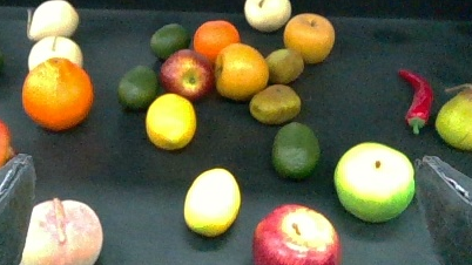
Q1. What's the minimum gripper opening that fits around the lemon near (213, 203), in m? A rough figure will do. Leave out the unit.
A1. 0.06

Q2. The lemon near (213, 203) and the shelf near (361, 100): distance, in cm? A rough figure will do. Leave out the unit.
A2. 35

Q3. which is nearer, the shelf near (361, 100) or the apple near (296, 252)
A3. apple

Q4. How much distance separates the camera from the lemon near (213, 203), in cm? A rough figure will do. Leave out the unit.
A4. 51

